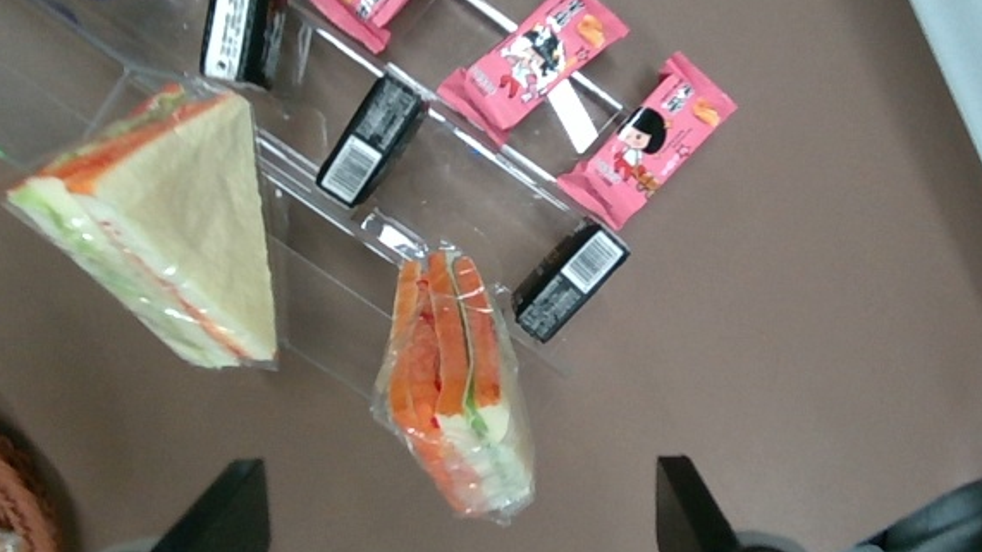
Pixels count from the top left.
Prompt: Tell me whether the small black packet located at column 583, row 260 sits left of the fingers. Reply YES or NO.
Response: NO.

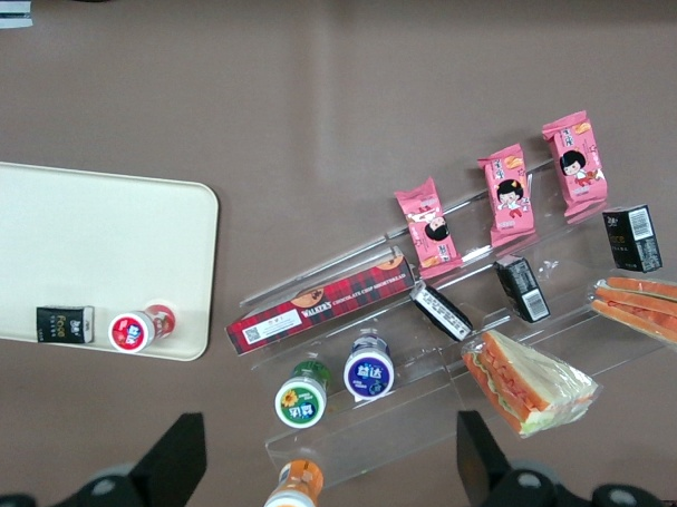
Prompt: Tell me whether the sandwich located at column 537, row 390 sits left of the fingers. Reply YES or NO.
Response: NO.

